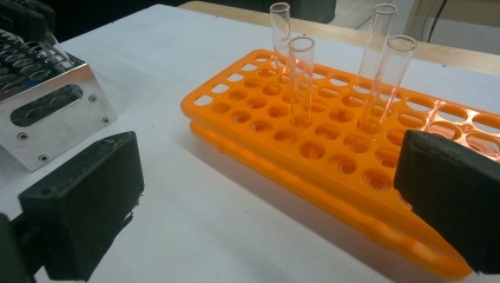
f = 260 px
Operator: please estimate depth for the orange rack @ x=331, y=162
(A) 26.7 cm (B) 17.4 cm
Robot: B
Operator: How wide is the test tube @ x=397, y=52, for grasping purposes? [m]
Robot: 0.014 m
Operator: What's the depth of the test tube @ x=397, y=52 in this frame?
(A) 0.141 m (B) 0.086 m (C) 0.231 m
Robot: A
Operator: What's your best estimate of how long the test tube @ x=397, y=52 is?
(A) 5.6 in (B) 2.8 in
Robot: B
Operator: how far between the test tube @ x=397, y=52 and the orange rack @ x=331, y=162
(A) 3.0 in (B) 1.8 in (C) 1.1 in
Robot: A
